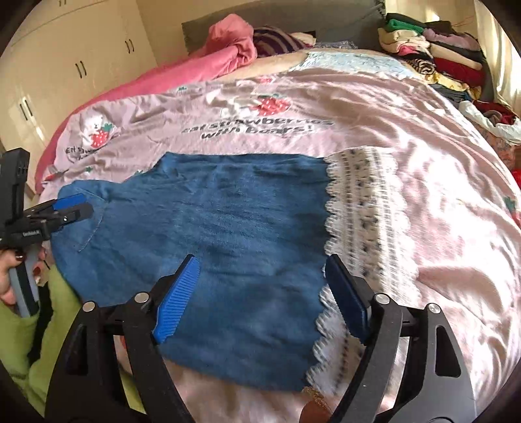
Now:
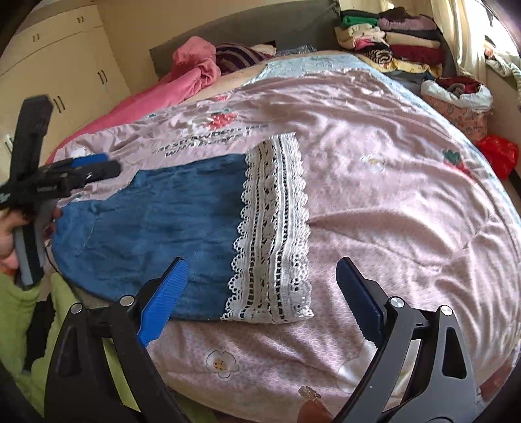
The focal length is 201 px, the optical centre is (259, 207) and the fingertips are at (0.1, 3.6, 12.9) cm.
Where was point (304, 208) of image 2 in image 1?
[411, 260]
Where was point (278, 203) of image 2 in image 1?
[382, 247]
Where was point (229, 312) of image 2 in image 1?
[313, 386]
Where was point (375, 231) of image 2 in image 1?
[460, 288]
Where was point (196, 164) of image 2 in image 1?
[250, 159]
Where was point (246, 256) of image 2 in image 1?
[338, 315]
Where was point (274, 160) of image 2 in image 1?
[372, 183]
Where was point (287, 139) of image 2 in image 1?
[383, 156]
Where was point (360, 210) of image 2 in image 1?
[452, 262]
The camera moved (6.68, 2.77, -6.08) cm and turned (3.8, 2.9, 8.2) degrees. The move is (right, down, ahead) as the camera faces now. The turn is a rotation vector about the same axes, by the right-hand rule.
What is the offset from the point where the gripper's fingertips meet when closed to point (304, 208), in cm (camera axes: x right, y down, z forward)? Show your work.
Same point in image 1: (411, 260)
Lens distortion: too large to triangulate
Depth ~ 17.2 cm
Right of the camera = (x - centre x) * depth / focal length = (304 - 259) * 17.2 / 201 = 3.9 cm
Down from the camera = (y - centre y) * depth / focal length = (208 - 207) * 17.2 / 201 = 0.1 cm
From the fingertips = (right, down, depth) - fingertips = (3.9, 0.1, 17.2) - (0.1, 3.6, 12.9) = (3.8, -3.5, 4.3) cm
Between the fingers? no
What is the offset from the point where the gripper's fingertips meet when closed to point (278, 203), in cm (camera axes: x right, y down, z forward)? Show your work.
Same point in image 1: (382, 247)
Lens distortion: too large to triangulate
Depth ~ 18.3 cm
Right of the camera = (x - centre x) * depth / focal length = (278 - 259) * 18.3 / 201 = 1.7 cm
Down from the camera = (y - centre y) * depth / focal length = (203 - 207) * 18.3 / 201 = -0.4 cm
From the fingertips = (right, down, depth) - fingertips = (1.7, -0.4, 18.3) - (0.1, 3.6, 12.9) = (1.6, -4.0, 5.4) cm
Between the fingers? no
